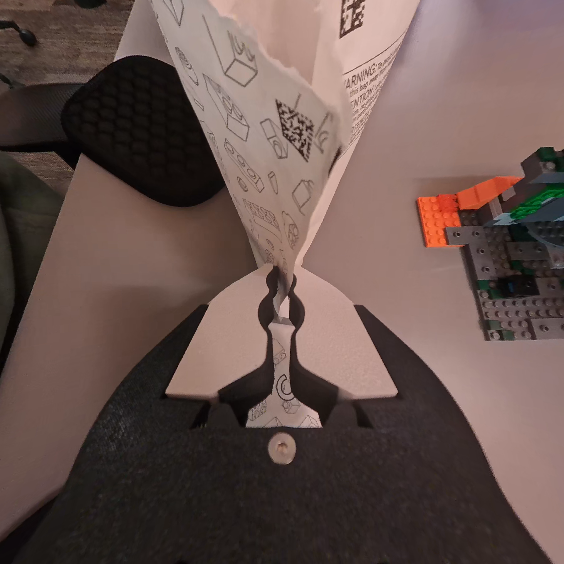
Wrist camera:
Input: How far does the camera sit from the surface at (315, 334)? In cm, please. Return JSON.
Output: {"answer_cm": 8.2}
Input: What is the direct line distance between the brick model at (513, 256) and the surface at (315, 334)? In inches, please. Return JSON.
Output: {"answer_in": 8.6}
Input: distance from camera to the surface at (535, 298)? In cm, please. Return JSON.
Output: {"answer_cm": 18.9}
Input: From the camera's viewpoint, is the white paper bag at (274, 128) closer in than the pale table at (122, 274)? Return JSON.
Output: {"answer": true}
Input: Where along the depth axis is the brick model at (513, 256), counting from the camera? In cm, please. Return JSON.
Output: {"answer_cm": 19.7}
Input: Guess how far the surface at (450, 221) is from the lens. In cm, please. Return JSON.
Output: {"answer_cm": 20.9}
